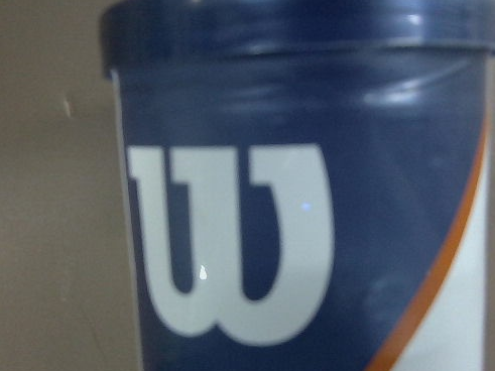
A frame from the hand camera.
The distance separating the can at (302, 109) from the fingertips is 4 inches.
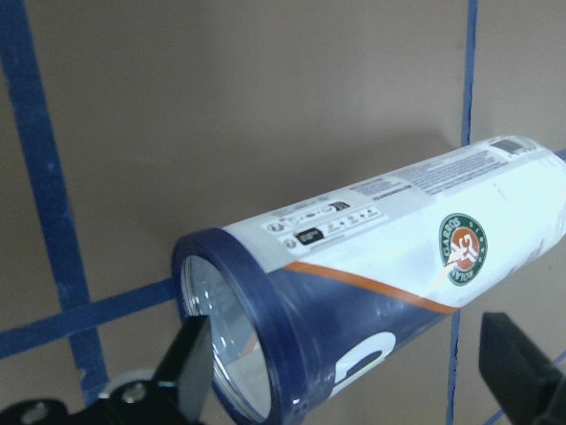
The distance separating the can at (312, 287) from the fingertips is 1 inch.
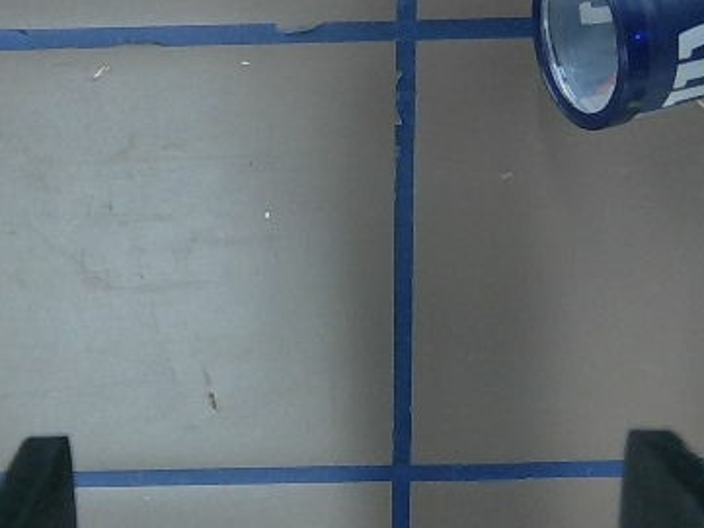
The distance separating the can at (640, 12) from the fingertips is 9 inches.
